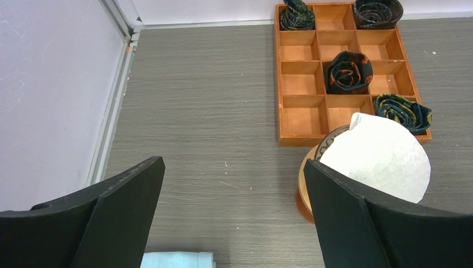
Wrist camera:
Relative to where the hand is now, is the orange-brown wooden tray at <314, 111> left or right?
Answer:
right
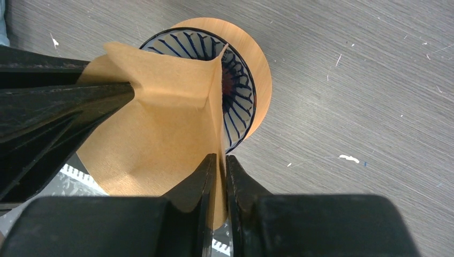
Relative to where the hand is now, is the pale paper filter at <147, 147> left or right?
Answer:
left
